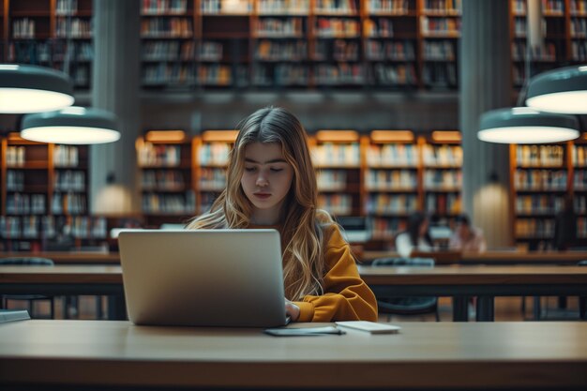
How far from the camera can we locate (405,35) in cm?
964

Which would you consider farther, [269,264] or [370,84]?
[370,84]

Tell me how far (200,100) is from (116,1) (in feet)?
5.94

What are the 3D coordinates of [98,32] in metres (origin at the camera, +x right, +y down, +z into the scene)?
(-2.38, -2.00, 8.62)

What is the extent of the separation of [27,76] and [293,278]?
2428mm

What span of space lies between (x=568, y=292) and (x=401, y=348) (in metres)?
1.92

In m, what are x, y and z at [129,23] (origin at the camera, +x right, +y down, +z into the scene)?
(-2.04, -2.14, 8.75)

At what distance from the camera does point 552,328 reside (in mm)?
1398

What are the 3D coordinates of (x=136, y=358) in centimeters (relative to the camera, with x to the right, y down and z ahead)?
(-23, 24, 104)

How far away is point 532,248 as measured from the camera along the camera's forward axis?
9.31 metres

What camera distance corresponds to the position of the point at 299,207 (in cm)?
202

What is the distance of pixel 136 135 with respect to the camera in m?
8.89

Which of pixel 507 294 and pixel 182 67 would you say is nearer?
pixel 507 294

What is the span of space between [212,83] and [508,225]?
4325 millimetres

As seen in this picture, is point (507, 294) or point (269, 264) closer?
point (269, 264)

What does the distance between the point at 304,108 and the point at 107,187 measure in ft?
9.80

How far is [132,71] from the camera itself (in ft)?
28.7

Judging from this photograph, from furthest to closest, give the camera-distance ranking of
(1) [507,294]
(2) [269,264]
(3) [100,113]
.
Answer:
1. (3) [100,113]
2. (1) [507,294]
3. (2) [269,264]

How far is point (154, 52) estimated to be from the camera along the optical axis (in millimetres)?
9664

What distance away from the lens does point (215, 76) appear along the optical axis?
966 cm

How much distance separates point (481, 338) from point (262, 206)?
0.80 m

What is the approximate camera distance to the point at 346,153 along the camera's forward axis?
370 inches

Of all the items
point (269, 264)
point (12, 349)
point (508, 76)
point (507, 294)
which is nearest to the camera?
point (12, 349)
